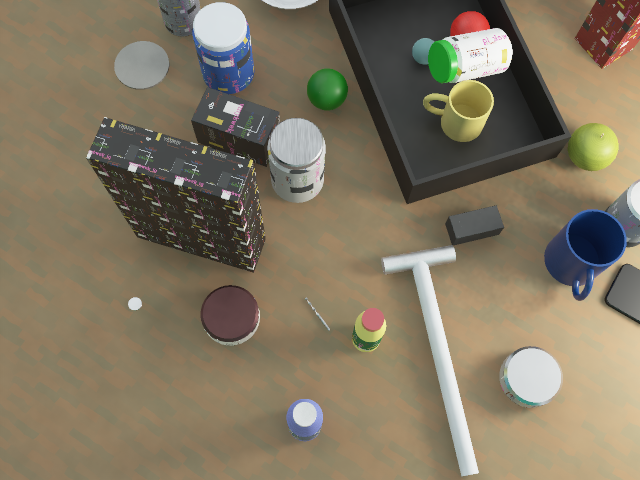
The jar at <223, 47> and the box at <181, 193>: which one is nearer to the camera?
[A] the jar
[B] the box
=> B
How far back from the lens is the ball at <422, 50>?
[A] 125.0 cm
[B] 212.8 cm
=> A
What's the range from the camera to the can at <531, 377>?
[A] 175.2 cm
[B] 108.7 cm
=> B
What distance is the point at <167, 143> from the camera at?
[A] 91.3 cm
[B] 56.8 cm
=> A
